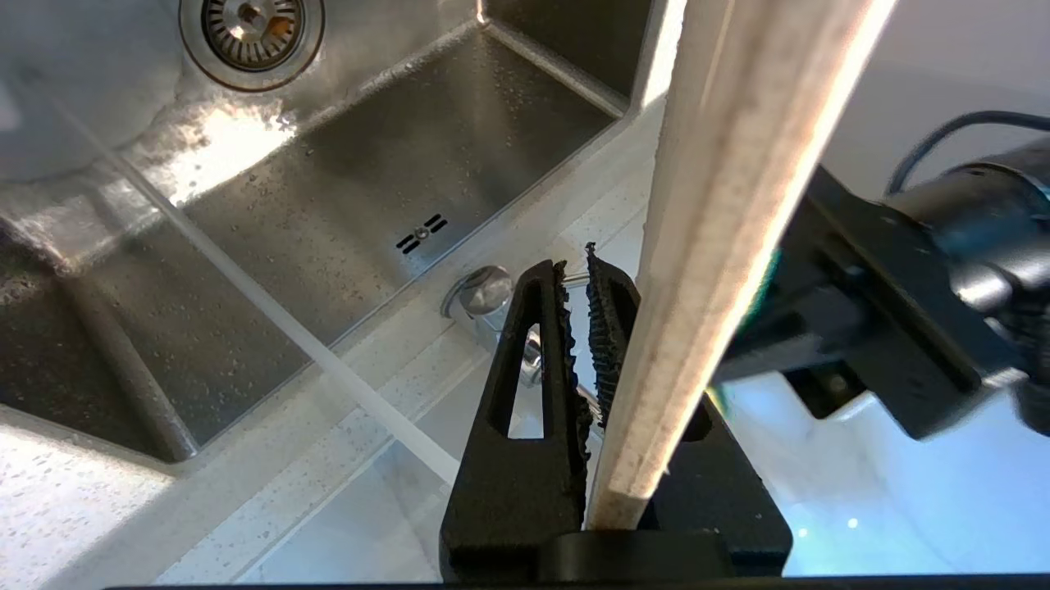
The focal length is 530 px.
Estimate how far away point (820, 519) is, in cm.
49.0
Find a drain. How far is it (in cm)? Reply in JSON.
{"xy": [249, 38], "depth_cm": 42.8}
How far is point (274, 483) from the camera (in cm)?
45.5
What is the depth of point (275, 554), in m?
0.44
